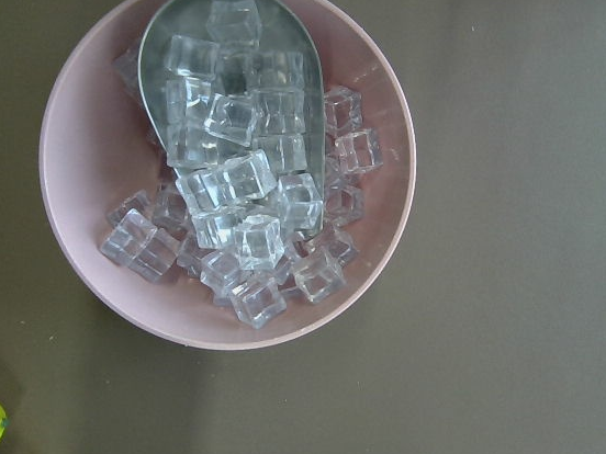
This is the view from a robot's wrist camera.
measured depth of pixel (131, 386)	38cm
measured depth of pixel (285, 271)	30cm
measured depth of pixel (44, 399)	38cm
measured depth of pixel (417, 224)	37cm
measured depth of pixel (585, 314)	38cm
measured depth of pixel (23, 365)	38cm
